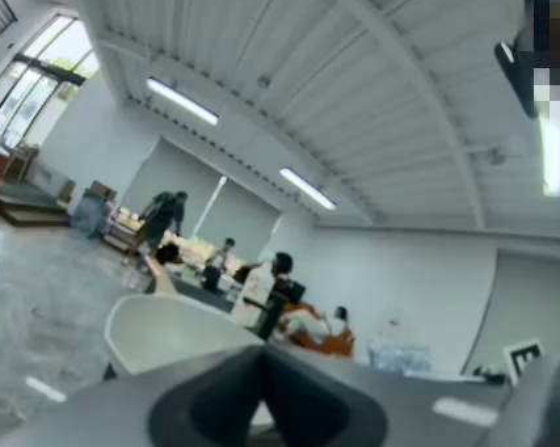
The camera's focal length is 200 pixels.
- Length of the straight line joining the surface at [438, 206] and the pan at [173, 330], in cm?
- About 355 cm, straight-line.
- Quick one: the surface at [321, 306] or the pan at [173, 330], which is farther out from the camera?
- The surface at [321, 306], I'd say.
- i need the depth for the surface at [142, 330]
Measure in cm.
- 25 cm from the camera.
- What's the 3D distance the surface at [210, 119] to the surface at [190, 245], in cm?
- Straight line: 247 cm.
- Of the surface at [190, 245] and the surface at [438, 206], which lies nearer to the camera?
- The surface at [438, 206] is closer.
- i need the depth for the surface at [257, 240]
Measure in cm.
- 450 cm from the camera.
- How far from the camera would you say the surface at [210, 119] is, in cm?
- The depth is 257 cm.
